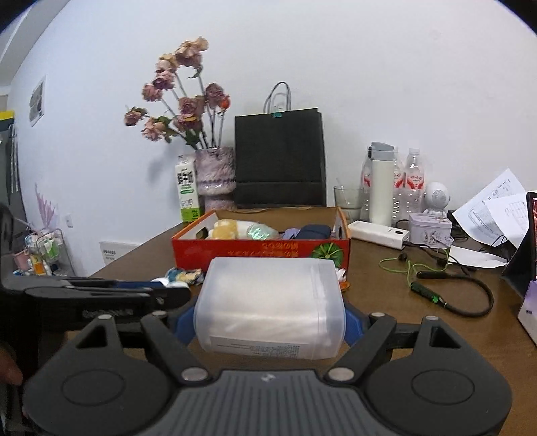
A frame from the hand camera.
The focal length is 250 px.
Which way, left or right, should the milk carton near [186, 191] be pushed, as seen from the camera, to bring it to the middle of the picture?
Answer: Right.
Nudging the power bank near [377, 232] so it sits further from the image's vertical centre line means moving it which way, left or right?
Answer: Right.
